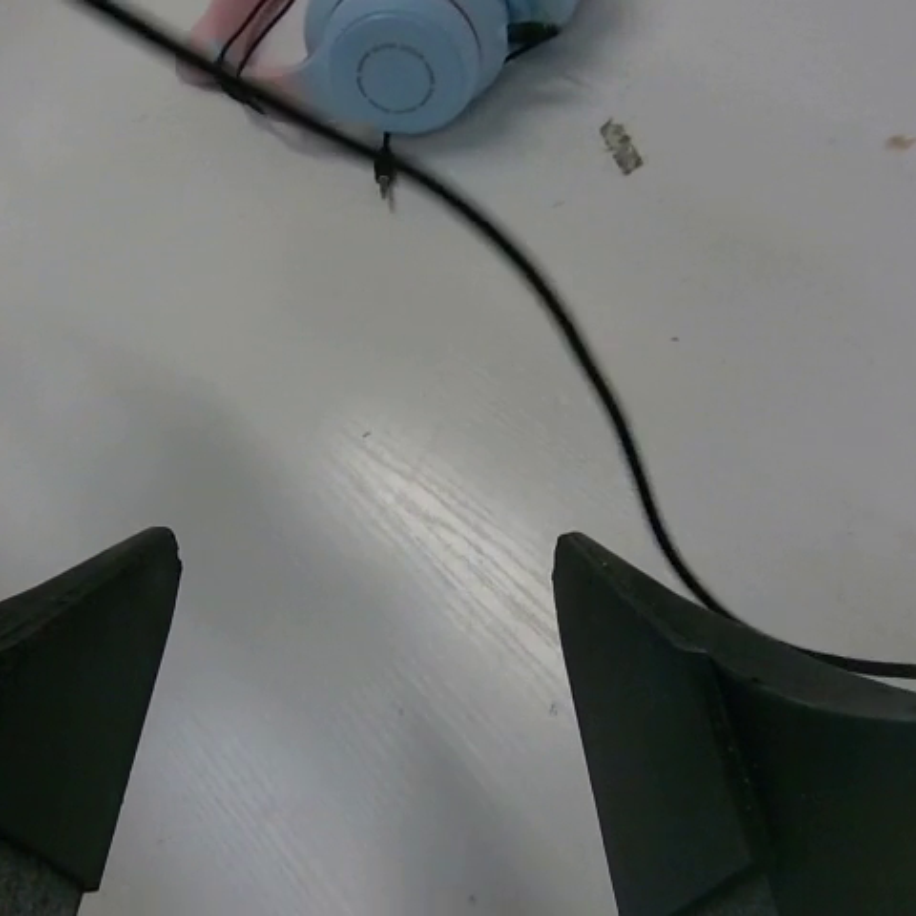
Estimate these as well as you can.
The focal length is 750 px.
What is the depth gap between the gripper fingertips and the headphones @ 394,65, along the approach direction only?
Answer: 23.7 centimeters
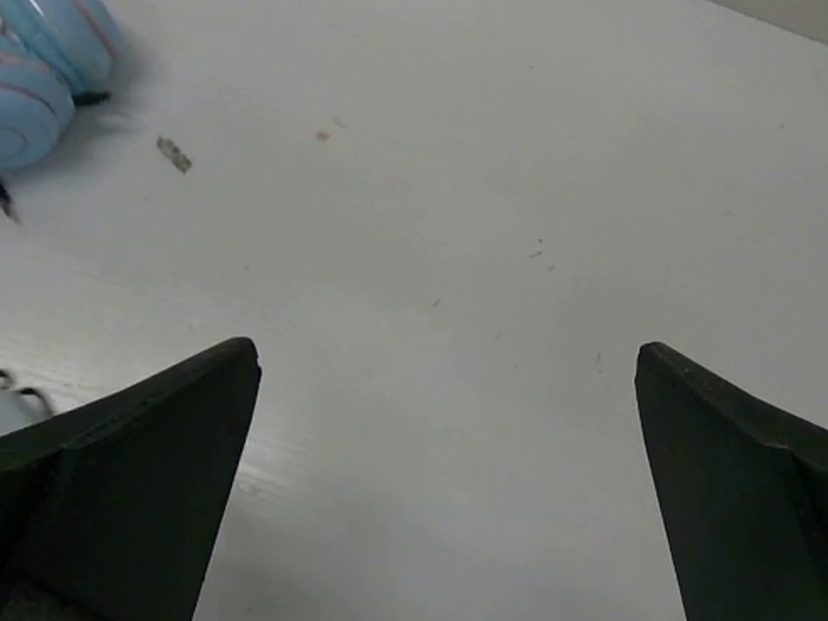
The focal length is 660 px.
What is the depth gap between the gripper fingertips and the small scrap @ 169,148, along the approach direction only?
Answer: 26.8 centimeters
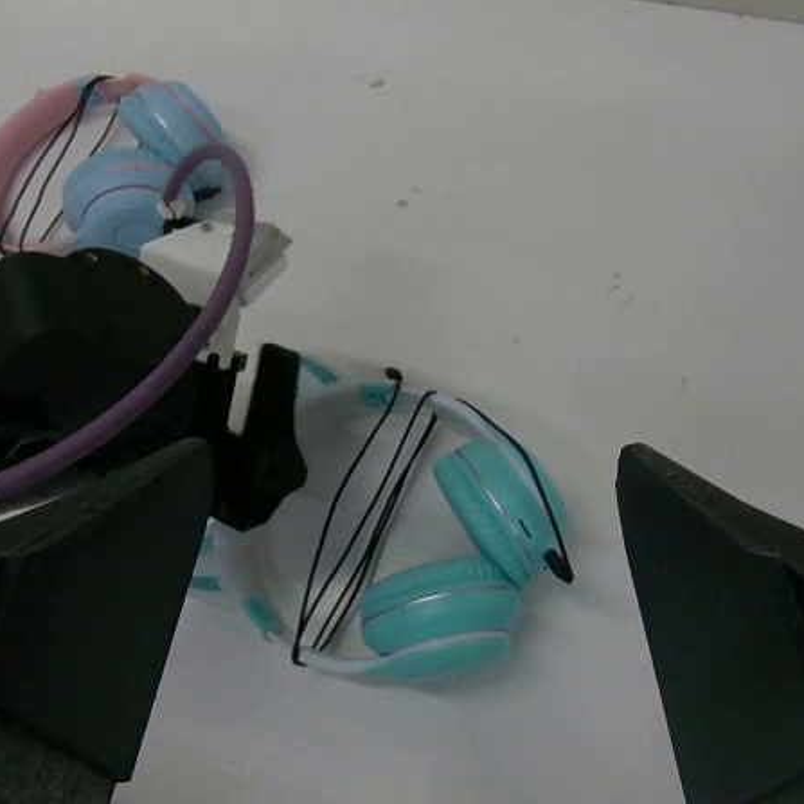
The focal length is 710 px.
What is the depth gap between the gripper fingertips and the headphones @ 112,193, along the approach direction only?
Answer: 31.7 centimeters
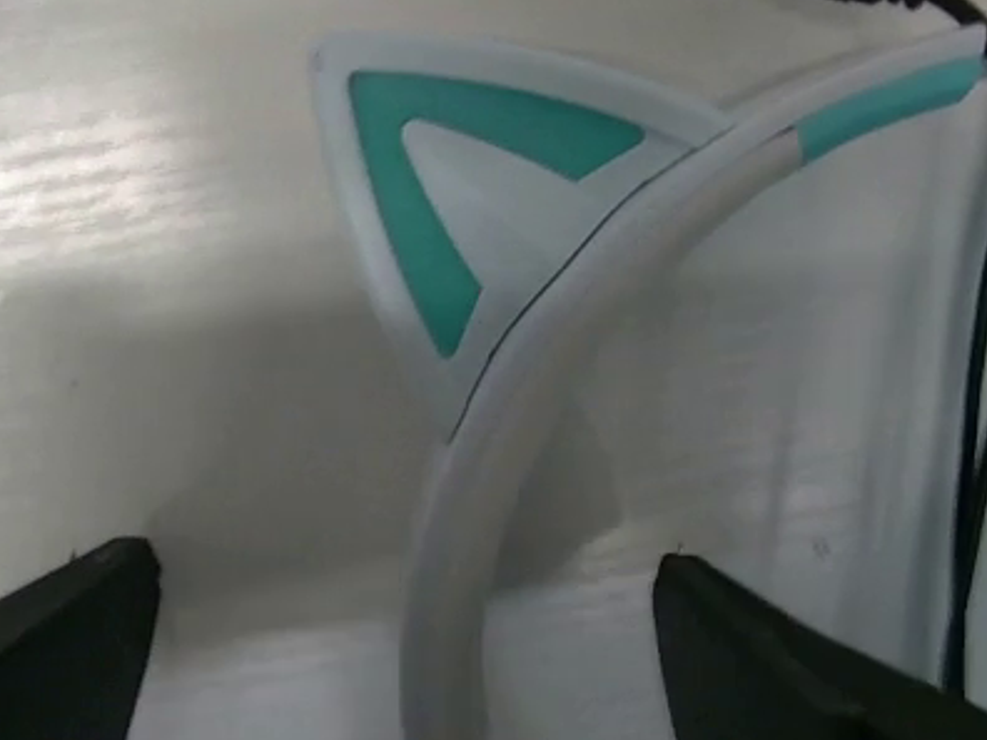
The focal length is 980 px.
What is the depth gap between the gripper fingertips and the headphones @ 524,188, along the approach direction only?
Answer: 3.0 centimeters
